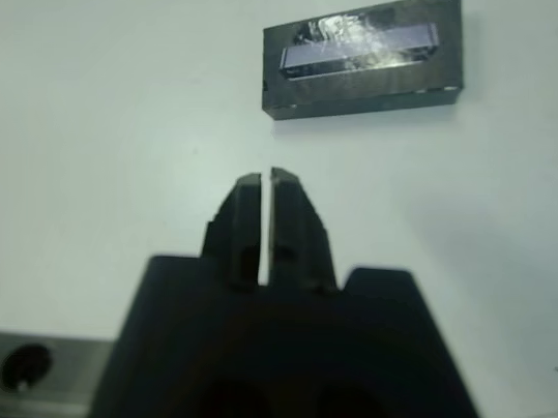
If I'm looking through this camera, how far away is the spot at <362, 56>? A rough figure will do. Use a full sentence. In camera coordinates, the spot at <362, 56> has a depth of 19 cm.
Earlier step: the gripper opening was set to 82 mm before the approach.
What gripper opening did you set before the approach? 82 mm
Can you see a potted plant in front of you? No
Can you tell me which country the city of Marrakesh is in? Marrakesh is in Morocco.
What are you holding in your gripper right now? Nothing
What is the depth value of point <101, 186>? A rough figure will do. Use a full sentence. Point <101, 186> appears at a camera distance of 29 cm.
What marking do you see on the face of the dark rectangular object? A pale purplish band
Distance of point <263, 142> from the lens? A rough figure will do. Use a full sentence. The distance between the lens and point <263, 142> is 24 cm.
